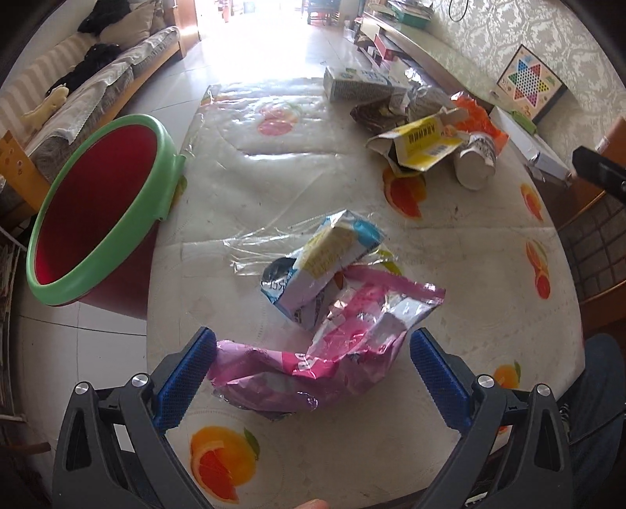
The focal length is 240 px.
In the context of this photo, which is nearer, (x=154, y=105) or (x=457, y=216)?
(x=457, y=216)

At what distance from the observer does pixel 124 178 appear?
26.5cm

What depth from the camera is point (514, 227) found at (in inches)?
8.63

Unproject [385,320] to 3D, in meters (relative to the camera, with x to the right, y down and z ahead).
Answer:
(0.043, 0.033, 0.136)

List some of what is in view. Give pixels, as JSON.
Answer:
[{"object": "crumpled pink foil wrapper", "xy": [313, 352]}]

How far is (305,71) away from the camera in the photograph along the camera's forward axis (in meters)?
1.138

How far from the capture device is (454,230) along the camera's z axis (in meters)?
0.207

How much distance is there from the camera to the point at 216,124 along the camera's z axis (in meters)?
0.241

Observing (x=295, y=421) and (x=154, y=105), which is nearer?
(x=295, y=421)

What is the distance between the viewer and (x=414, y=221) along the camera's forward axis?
206 mm

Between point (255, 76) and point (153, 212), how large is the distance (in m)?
1.430

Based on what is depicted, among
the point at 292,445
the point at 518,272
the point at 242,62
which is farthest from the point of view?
the point at 242,62

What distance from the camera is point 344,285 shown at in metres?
0.174

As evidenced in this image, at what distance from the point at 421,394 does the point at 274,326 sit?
12.3 cm

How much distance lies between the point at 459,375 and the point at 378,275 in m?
0.103

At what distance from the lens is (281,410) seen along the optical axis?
0.107 meters

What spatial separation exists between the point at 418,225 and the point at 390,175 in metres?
0.061

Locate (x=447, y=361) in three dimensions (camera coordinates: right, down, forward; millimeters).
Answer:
(53, 38, 79)
